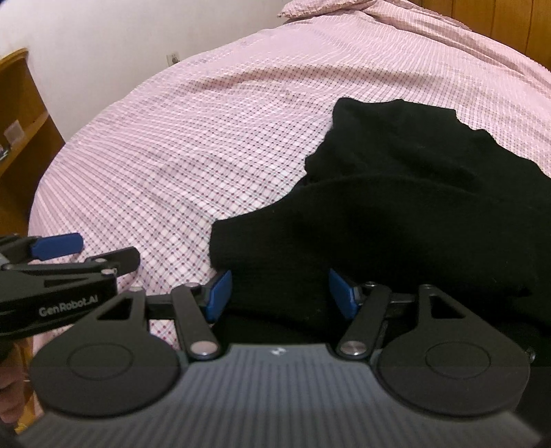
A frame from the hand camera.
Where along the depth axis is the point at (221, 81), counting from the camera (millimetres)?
About 352 millimetres.
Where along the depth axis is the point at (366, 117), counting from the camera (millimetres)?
About 224 millimetres.
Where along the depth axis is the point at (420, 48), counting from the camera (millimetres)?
About 473 millimetres.
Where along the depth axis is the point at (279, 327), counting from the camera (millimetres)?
About 130 millimetres.
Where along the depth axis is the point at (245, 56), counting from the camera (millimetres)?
About 450 millimetres.
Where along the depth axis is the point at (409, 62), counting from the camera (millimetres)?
About 383 millimetres.
